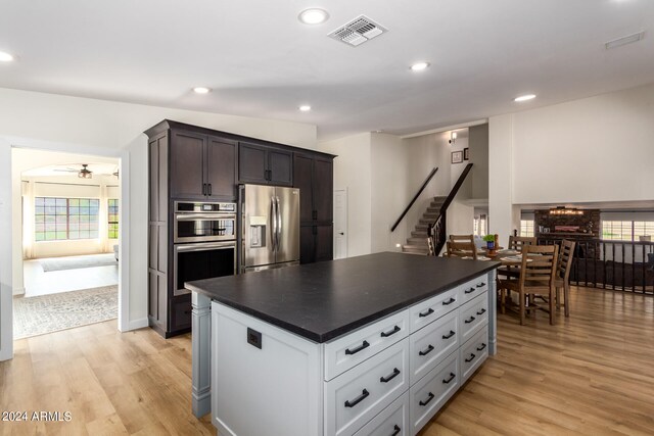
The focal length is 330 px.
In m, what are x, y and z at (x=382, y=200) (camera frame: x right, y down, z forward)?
(1.19, -0.37, 7.11)

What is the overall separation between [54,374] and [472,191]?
337 inches

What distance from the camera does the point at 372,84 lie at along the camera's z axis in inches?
152

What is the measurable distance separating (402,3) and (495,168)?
14.8ft

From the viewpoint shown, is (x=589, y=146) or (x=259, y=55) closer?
(x=259, y=55)

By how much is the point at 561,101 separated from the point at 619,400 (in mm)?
4343

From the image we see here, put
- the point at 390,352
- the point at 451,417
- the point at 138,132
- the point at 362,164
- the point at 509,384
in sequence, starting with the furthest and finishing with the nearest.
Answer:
the point at 362,164 > the point at 138,132 > the point at 509,384 > the point at 451,417 > the point at 390,352

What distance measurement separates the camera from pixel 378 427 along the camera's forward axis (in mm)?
1609

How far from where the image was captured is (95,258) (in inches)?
393

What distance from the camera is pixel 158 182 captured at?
12.7 feet

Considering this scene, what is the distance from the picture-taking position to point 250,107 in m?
4.59

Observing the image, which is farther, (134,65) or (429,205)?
(429,205)

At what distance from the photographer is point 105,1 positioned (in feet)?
7.02

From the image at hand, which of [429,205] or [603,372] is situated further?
[429,205]

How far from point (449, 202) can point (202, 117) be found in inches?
214

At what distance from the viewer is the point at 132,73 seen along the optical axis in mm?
3225

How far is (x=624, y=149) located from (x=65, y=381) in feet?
23.4

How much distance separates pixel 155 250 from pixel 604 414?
4.33 metres

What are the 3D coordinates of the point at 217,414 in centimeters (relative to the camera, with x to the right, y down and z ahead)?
(-62, 111, 188)

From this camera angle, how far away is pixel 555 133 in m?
5.32

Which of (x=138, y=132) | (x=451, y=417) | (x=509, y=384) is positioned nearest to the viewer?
(x=451, y=417)

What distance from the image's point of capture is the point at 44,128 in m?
3.56

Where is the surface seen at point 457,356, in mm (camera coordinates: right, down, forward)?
(925, 987, 2367)
